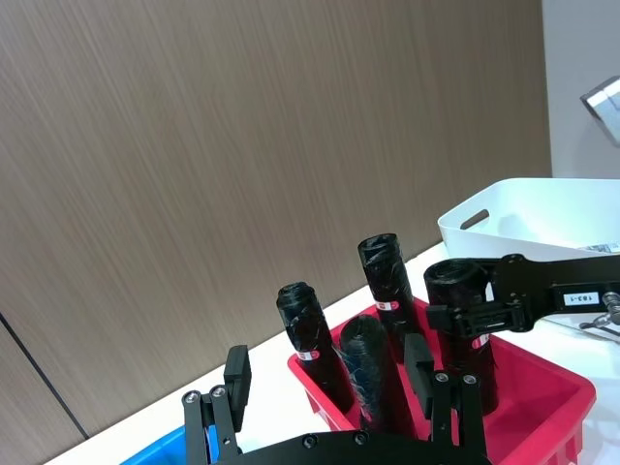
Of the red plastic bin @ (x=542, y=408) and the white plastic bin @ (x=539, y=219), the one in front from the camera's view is the red plastic bin.
